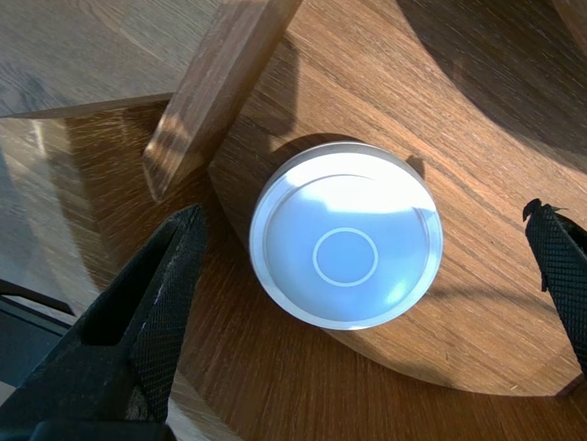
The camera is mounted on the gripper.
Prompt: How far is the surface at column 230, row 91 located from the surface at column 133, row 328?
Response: Best guess: 105 millimetres.

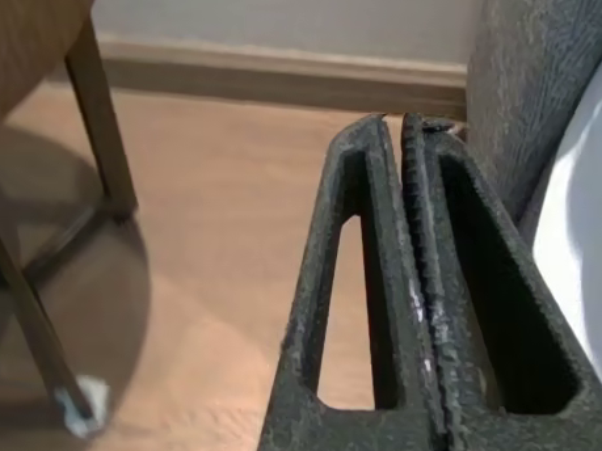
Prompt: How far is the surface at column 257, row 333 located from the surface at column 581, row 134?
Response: Best guess: 411 millimetres.

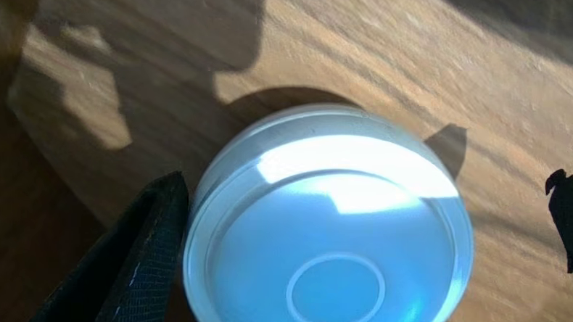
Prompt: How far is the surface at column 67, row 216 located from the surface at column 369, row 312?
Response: Best guess: 112 millimetres.

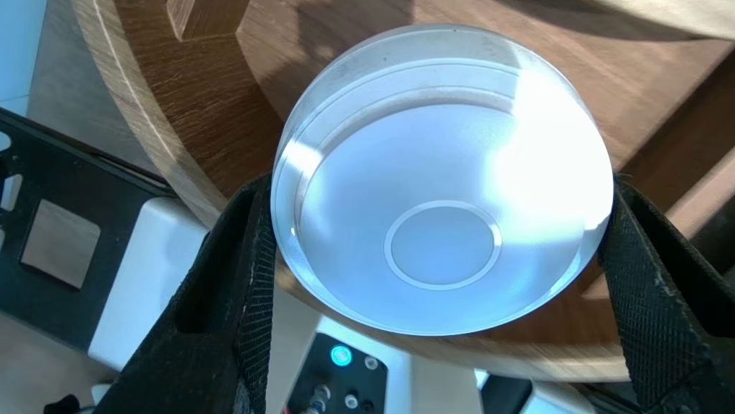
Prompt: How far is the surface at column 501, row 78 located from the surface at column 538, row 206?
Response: Best guess: 26 millimetres.

